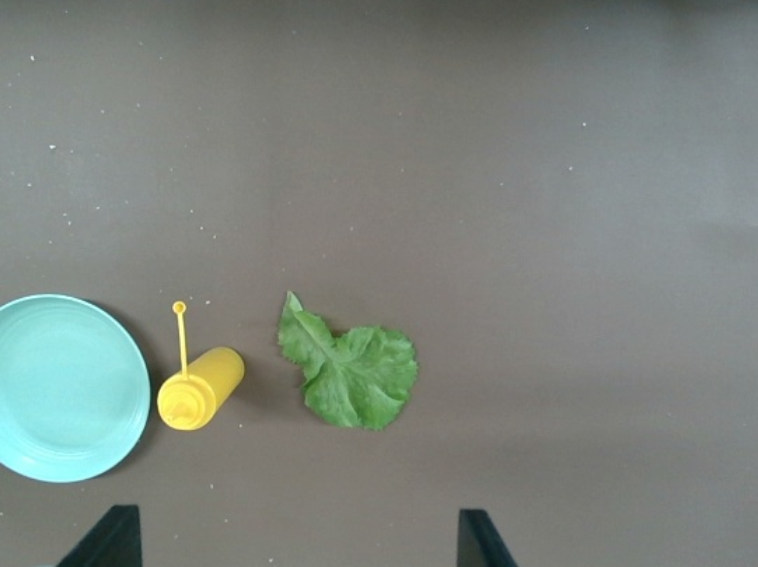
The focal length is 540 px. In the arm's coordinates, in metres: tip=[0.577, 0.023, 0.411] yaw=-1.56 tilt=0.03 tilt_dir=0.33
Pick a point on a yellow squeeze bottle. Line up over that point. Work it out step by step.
Yellow squeeze bottle: pixel (194, 392)
Spot straight below the gripper: (330, 349)
Offset right in the image ≈ -0.105 m
Offset up in the image ≈ -0.015 m
Image right, in the arm's axes = (cos(yaw), sin(yaw)) = (cos(-1.56), sin(-1.56)) = (0.011, -1.000)
Image up, in the arm's axes = (-sin(yaw), cos(yaw)) = (1.000, 0.011)
Move = offset right · image right + offset up · image up = -0.105 · (0.011, -1.000) + (-0.015) · (1.000, 0.011) = (-0.016, 0.105) m
Goal = tip + move = (0.577, 0.023) + (-0.016, 0.105) = (0.561, 0.128) m
Length of the move = √((-0.016)² + 0.105²) = 0.106 m
Lined up already (within 0.02 m)? 0.106 ≥ 0.02, so no
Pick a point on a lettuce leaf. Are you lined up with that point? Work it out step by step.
Lettuce leaf: pixel (359, 371)
Spot straight below the gripper: (330, 349)
Offset right in the image ≈ 0.031 m
Offset up in the image ≈ -0.024 m
Image right, in the arm's axes = (cos(yaw), sin(yaw)) = (cos(-1.56), sin(-1.56)) = (0.011, -1.000)
Image up, in the arm's axes = (-sin(yaw), cos(yaw)) = (1.000, 0.011)
Move = offset right · image right + offset up · image up = 0.031 · (0.011, -1.000) + (-0.024) · (1.000, 0.011) = (-0.024, -0.031) m
Goal = tip + move = (0.577, 0.023) + (-0.024, -0.031) = (0.553, -0.008) m
Length of the move = √((-0.024)² + (-0.031)²) = 0.039 m
Lined up (within 0.02 m)? 0.039 ≥ 0.02, so no
